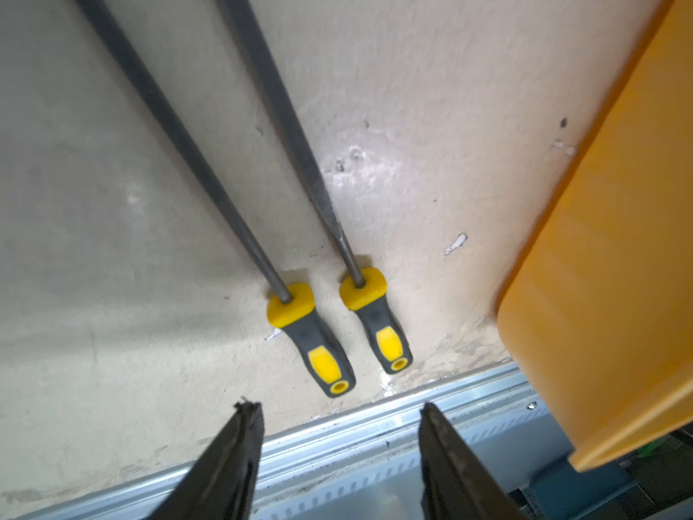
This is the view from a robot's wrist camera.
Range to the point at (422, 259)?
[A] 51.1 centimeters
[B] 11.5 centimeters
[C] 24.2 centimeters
B
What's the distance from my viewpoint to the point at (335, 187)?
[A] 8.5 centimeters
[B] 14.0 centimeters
A
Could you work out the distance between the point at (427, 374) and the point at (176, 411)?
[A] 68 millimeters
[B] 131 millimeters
B
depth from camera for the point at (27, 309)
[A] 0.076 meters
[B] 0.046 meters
A
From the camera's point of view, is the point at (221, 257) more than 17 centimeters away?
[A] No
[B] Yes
A
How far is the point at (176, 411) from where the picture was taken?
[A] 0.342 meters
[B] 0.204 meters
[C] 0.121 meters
C
